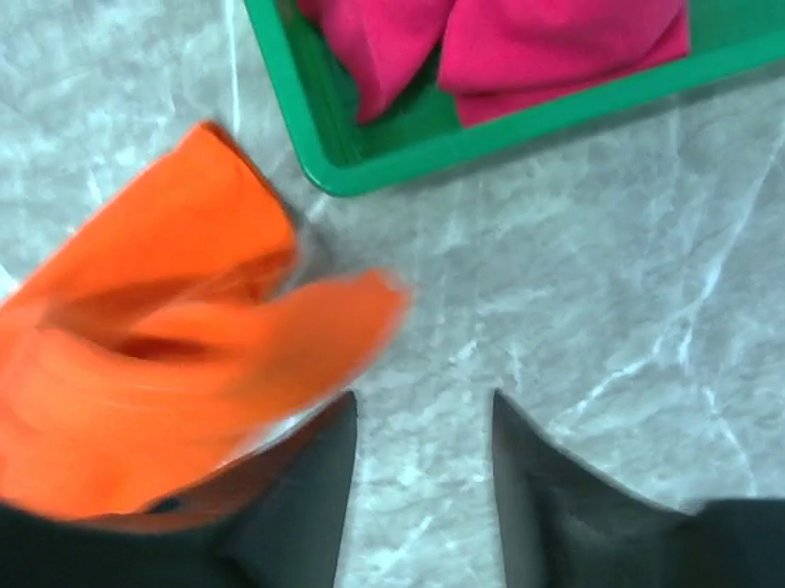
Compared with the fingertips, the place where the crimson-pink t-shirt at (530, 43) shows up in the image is higher.
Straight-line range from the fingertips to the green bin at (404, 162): 11.8cm.
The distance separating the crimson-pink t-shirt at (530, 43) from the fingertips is 16.6cm.
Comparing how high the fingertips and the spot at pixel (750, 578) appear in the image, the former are higher.
